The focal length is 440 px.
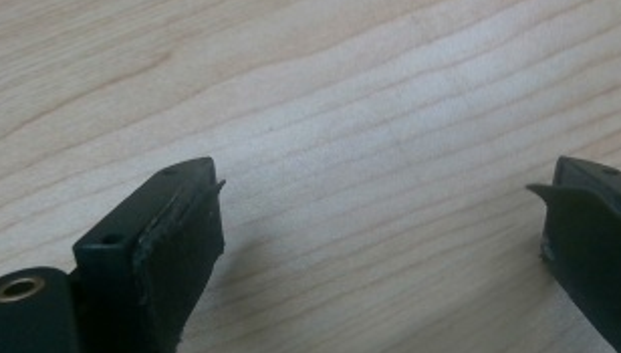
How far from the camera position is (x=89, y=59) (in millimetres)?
135

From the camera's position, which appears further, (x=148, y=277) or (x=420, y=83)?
(x=420, y=83)

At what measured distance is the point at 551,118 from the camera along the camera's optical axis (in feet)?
0.359

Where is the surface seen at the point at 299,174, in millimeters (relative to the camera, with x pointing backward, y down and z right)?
(-113, 0, -3)

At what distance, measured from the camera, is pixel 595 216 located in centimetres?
7.3

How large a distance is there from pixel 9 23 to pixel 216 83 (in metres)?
0.070

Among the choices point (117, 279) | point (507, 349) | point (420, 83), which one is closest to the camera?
point (117, 279)

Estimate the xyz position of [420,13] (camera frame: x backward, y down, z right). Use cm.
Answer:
(-12.6, -4.7, 3.2)

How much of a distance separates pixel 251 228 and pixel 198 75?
48mm

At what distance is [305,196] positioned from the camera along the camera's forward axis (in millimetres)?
111

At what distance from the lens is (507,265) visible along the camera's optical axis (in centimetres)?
9.8

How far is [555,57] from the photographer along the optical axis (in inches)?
4.54

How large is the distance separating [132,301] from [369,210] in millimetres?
58

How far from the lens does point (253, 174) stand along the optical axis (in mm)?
115

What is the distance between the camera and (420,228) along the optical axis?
0.104 meters

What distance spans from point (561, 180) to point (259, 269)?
7.0 centimetres

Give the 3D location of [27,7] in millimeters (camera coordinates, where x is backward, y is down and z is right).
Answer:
(-145, -52, -86)

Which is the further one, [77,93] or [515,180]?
[77,93]

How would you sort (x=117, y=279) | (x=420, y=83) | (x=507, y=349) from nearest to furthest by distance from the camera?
(x=117, y=279) < (x=507, y=349) < (x=420, y=83)

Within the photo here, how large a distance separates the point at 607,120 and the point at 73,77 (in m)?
0.147

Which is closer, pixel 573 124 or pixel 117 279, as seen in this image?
pixel 117 279

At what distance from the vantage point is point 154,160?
4.73 inches

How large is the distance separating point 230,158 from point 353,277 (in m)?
0.045
